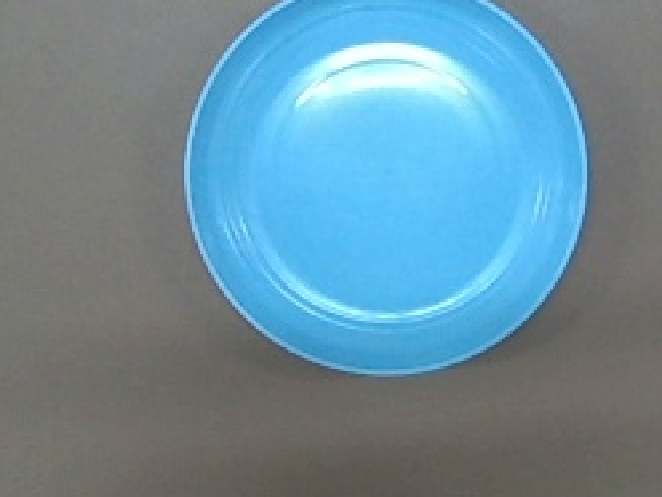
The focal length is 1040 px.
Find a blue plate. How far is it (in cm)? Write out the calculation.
Position in the image: (385, 137)
Endpoints: (245, 315), (526, 33)
Apparent span = √((526 - 245)² + (315 - 33)²) = 398 px
Actual span ≈ 19.6 cm
Depth = focal length × actual span / apparent span = 1040 × 19.6 / 398 = 51.2 cm
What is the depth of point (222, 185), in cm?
51.9
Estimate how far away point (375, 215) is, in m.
0.53
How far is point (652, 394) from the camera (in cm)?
55.2
